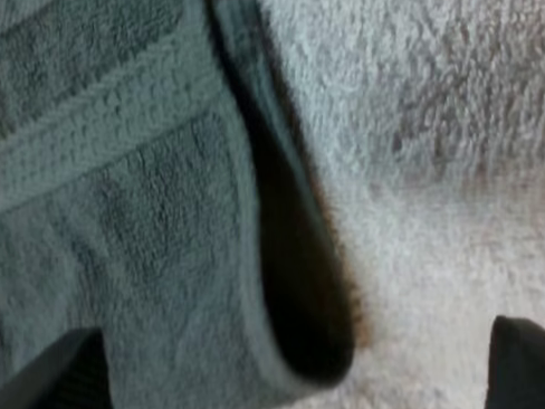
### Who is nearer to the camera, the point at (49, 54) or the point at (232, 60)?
The point at (232, 60), it seems.

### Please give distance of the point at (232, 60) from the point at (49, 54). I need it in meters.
~0.075 meters

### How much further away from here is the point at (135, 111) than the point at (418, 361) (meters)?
The point at (135, 111) is farther by 0.032 meters.

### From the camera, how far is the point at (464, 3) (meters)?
Around 0.155 meters.

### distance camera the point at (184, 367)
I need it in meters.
I'd estimate 0.229 meters.

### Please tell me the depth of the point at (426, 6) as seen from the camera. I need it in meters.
Estimated at 0.160 meters.

